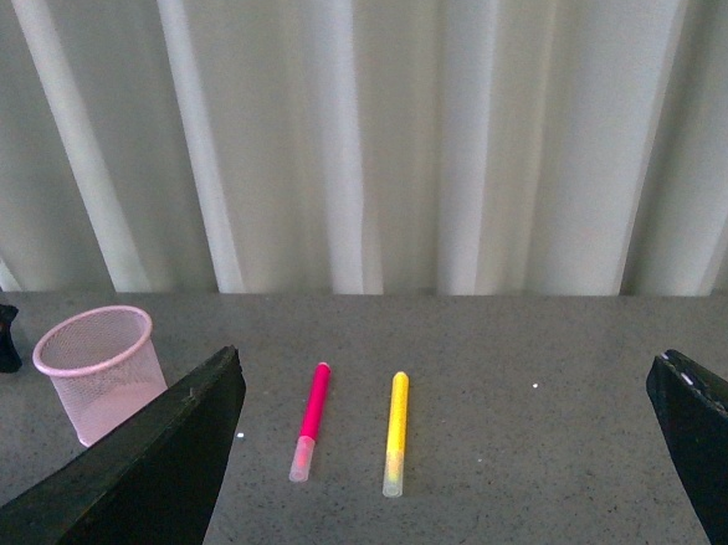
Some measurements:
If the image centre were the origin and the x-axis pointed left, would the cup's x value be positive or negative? positive
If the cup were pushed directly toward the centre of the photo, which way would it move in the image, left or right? right
